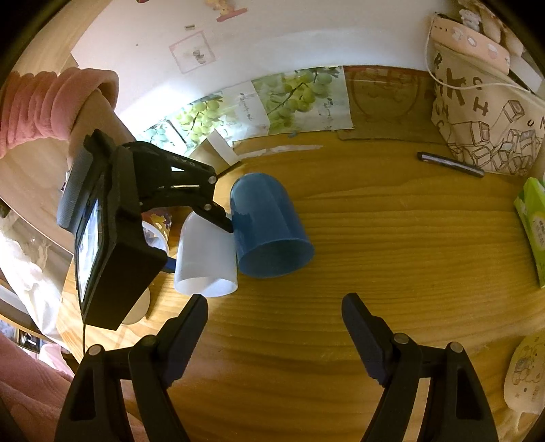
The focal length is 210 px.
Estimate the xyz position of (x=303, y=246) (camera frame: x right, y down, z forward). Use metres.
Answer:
(0.028, 0.023, 0.190)

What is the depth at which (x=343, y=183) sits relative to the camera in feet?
0.846

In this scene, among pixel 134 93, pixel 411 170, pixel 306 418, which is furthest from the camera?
pixel 134 93

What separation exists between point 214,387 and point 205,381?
1.2cm

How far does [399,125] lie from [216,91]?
336 mm

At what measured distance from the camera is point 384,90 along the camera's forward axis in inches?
10.89

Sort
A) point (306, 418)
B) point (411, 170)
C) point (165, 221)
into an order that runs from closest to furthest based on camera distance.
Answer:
1. point (306, 418)
2. point (411, 170)
3. point (165, 221)

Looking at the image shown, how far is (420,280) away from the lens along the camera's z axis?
0.539 feet

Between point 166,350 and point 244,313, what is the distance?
148 mm

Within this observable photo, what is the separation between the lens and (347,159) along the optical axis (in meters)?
0.281

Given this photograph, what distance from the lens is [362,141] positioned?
0.294 meters

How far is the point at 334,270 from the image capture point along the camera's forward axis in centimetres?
20.1

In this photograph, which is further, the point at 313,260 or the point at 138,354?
the point at 313,260

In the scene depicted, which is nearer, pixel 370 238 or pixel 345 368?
pixel 345 368

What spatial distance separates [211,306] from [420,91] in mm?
468

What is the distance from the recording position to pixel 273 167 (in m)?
0.315

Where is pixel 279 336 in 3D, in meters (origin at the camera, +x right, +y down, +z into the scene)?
(0.006, 0.110, 0.179)

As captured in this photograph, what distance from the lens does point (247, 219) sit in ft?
0.655

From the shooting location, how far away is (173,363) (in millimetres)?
62

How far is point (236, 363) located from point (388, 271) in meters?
0.179

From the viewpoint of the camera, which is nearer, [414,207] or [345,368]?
[345,368]

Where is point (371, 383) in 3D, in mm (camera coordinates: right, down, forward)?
(87, 139, 128)

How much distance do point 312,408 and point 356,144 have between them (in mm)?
344
